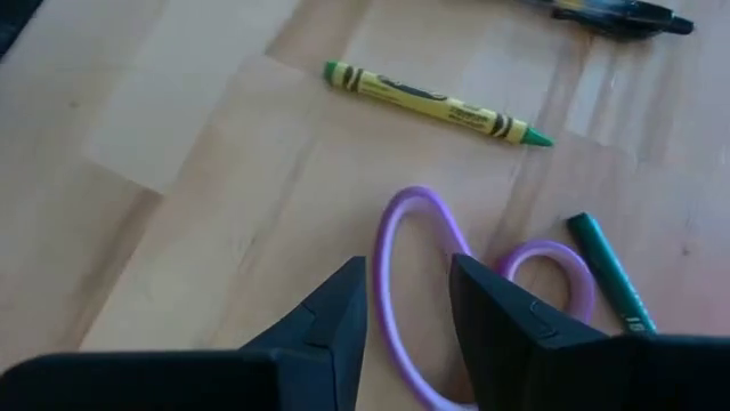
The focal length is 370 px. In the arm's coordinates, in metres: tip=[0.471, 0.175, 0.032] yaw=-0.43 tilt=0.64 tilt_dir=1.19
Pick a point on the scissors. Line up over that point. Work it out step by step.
Scissors: at (428, 287)
Spot straight below the gripper: (403, 279)
Error right in the picture ~ 0.009 m
Error up in the picture ~ -0.003 m
Picture right, in the arm's axes = (cos(yaw), sin(yaw)) = (cos(-0.43), sin(-0.43)) = (0.909, -0.417)
Picture up, in the arm's axes = (-sin(yaw), cos(yaw)) = (0.417, 0.909)
Move = error right * picture right + error up * picture up = 0.009 * (0.909, -0.417) + (-0.003) * (0.417, 0.909) = (0.007, -0.006) m
Goal = tip + move = (0.471, 0.175) + (0.007, -0.006) = (0.478, 0.169) m
Distance to move = sqrt(0.007**2 + (-0.006)**2) = 0.009 m
Already lined up (within 0.02 m)? 0.009 < 0.02, so yes
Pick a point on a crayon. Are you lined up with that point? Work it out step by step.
Crayon: at (439, 105)
Spot straight below the gripper: (403, 279)
Error right in the picture ~ 0.014 m
Error up in the picture ~ 0.065 m
Picture right, in the arm's axes = (cos(yaw), sin(yaw)) = (cos(-0.43), sin(-0.43)) = (0.909, -0.417)
Picture up, in the arm's axes = (-sin(yaw), cos(yaw)) = (0.417, 0.909)
Move = error right * picture right + error up * picture up = 0.014 * (0.909, -0.417) + 0.065 * (0.417, 0.909) = (0.040, 0.053) m
Goal = tip + move = (0.471, 0.175) + (0.040, 0.053) = (0.511, 0.228) m
Distance to move = sqrt(0.040**2 + 0.053**2) = 0.066 m
Lined up (within 0.02 m)? 0.066 >= 0.02, so no
